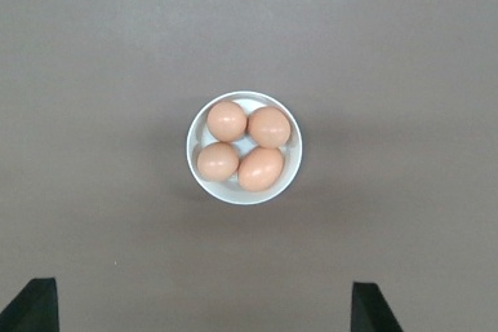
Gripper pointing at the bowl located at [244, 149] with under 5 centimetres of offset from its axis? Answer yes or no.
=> yes
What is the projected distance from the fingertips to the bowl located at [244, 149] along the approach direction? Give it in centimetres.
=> I'd say 37.8 centimetres.
